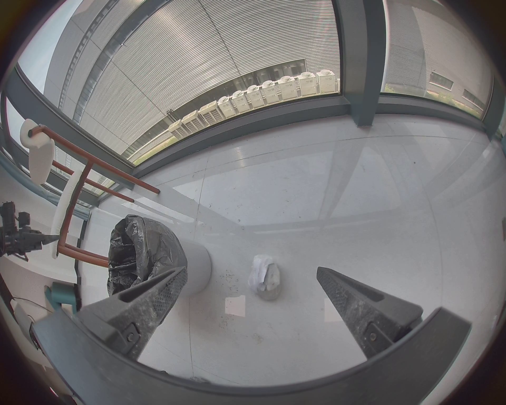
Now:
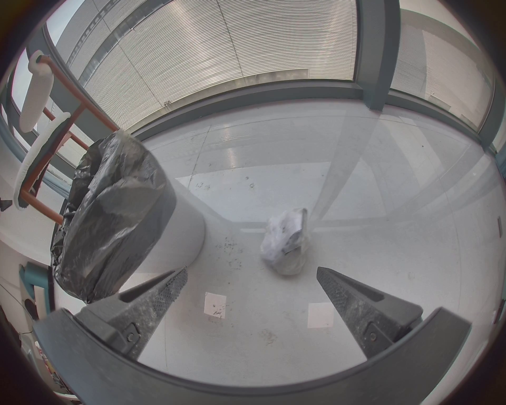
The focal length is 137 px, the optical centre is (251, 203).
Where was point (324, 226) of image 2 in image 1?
[299, 264]
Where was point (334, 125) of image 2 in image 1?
[321, 158]
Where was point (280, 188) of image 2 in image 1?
[266, 231]
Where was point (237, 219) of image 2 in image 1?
[235, 256]
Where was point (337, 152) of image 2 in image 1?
[320, 192]
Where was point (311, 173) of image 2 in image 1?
[293, 217]
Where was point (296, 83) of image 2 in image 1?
[284, 108]
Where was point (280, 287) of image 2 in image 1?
[264, 307]
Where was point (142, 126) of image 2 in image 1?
[150, 156]
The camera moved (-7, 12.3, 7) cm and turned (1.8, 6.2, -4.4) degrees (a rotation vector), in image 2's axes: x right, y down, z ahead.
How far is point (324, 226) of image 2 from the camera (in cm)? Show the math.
In image 1: (299, 264)
Lens distortion: too large to triangulate
Depth: about 24.5 cm
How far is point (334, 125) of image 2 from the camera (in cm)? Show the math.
In image 1: (321, 158)
Lens distortion: too large to triangulate
Depth: about 34.3 cm
